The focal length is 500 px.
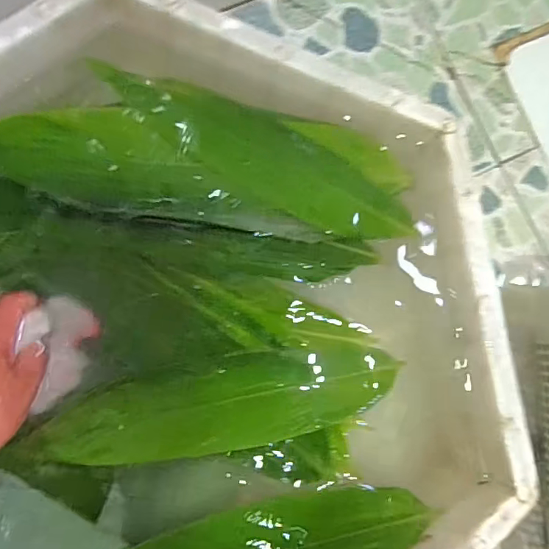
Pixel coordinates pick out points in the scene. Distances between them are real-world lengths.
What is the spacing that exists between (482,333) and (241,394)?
205 millimetres

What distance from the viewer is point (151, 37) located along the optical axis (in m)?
0.43

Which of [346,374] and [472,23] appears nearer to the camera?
[346,374]

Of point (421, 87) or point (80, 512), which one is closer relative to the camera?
point (80, 512)

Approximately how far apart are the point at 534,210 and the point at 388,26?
0.27m

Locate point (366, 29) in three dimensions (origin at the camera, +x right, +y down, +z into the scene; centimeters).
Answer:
(10.4, -27.7, 56.1)

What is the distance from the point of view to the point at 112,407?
406mm

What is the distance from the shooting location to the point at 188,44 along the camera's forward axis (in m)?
0.43

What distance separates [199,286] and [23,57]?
23.1 centimetres

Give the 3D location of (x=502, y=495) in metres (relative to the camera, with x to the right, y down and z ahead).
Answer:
(0.184, 0.178, 0.399)

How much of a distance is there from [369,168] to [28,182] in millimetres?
297

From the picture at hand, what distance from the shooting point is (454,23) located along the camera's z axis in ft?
1.88

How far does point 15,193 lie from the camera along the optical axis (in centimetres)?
42.4

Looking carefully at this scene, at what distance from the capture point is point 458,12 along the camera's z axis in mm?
577

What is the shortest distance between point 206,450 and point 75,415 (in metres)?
0.11

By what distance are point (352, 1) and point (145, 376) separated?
18.18 inches

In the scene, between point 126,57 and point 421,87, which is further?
point 421,87

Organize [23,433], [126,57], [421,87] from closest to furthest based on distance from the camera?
[23,433] → [126,57] → [421,87]

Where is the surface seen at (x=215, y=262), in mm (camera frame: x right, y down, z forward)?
(-50, -10, 426)

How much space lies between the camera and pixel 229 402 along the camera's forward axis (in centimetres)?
41.2

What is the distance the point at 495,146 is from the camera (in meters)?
0.56

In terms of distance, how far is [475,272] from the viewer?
41.2cm

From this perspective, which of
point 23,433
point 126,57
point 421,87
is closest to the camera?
point 23,433
